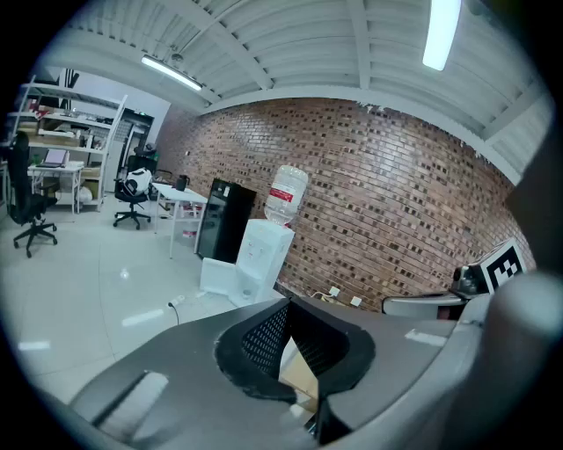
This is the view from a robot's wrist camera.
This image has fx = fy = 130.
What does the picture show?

A fisheye view of a workshop-like room with a brick wall, a water dispenser, desks, office chairs and shelves, with a dark gripper in the foreground.

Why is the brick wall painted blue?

It isn't blue; the bricks are reddish-brown.

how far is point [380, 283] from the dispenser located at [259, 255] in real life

1.13 meters

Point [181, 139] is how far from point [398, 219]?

4.72 meters

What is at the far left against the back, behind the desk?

It is a shelving unit filled with various items.

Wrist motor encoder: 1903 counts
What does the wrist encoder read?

1903 counts.

